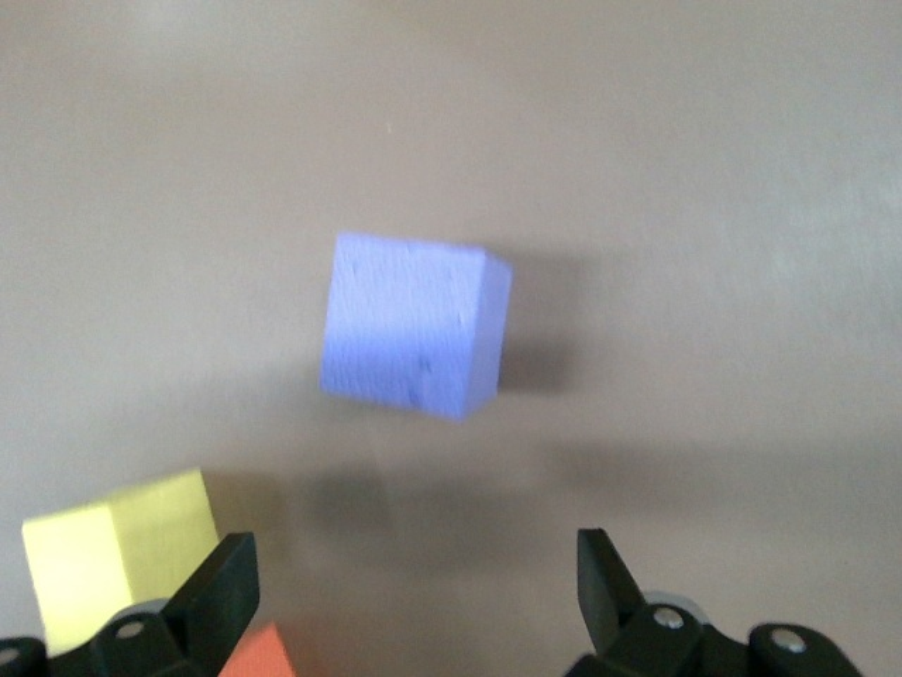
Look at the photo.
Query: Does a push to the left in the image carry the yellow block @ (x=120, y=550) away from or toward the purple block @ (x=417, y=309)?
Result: away from
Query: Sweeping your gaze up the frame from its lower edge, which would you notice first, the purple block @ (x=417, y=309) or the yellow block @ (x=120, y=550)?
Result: the yellow block
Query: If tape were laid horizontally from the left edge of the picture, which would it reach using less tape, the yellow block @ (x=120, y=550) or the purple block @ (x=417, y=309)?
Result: the yellow block
